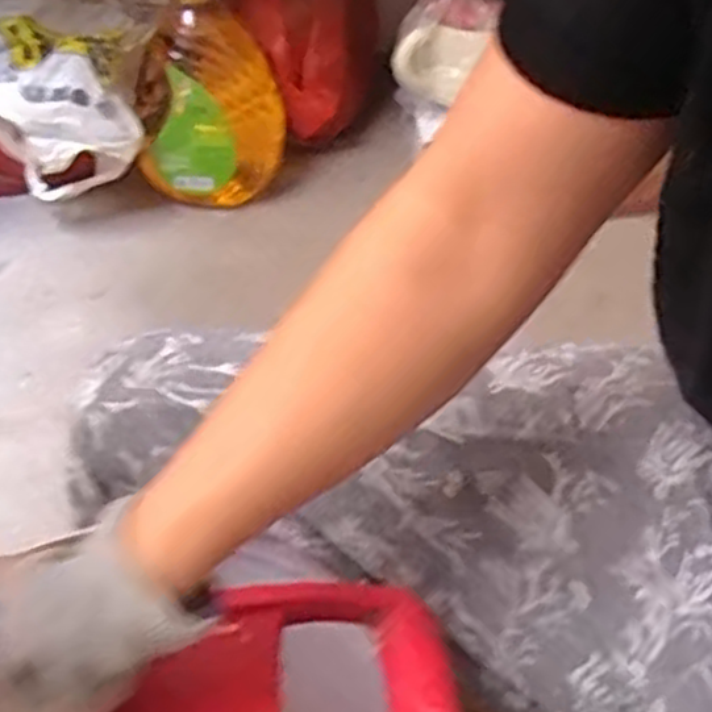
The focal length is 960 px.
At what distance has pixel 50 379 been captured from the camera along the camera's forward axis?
1.172m

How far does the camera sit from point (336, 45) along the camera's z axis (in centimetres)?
144.6

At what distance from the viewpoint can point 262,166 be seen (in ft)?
4.659

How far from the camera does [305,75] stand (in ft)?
4.654

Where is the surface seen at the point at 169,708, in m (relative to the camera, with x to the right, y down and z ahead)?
(-0.080, 0.149, 0.419)

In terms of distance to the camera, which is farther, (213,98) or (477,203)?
(213,98)

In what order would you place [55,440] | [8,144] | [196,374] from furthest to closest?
[8,144] → [55,440] → [196,374]

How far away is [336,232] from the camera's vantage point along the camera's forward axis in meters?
1.418

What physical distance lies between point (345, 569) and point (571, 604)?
0.107 meters

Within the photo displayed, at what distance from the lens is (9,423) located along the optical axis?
3.629 feet

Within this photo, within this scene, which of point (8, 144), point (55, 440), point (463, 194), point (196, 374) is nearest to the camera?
point (463, 194)

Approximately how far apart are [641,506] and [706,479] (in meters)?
0.030

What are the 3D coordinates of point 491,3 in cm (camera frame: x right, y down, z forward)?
(17.3, -45.1, 121.1)

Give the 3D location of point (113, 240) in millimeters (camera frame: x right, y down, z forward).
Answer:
(-350, -168, 1361)

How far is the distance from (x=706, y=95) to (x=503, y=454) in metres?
0.243

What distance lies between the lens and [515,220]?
1.138 ft

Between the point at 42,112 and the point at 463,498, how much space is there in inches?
38.12

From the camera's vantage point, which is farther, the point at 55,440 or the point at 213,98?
the point at 213,98

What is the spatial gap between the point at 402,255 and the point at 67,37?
1118mm

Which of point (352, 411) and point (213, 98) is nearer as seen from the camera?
point (352, 411)

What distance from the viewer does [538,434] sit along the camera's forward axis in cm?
47.9

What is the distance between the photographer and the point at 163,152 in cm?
132.6

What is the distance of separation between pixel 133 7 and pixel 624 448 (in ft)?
3.663
